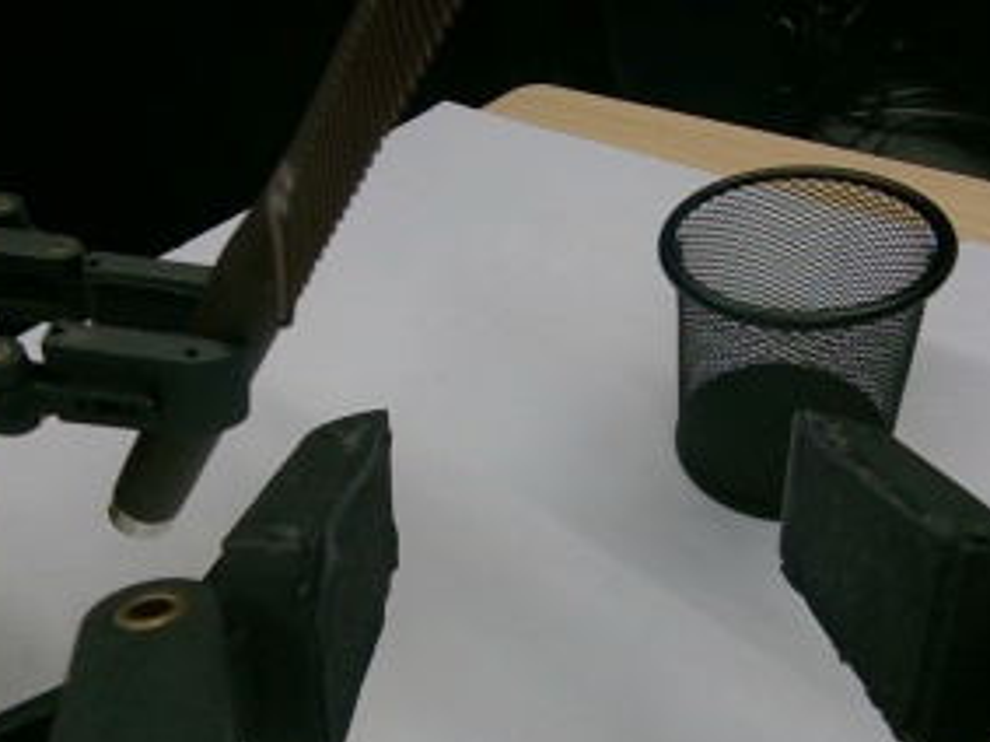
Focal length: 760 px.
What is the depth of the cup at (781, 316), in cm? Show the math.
True size ≈ 12.5 cm
Endpoints: (715, 498), (836, 170)
Size in pixels = √((836 − 715)² + (498 − 170)²) = 350 px
Depth = focal length × true size ÷ size in pixels = 760 × 12.5 ÷ 350 = 27.1 cm
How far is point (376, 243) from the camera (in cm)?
46.6
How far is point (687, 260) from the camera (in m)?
0.263
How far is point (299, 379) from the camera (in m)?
0.385
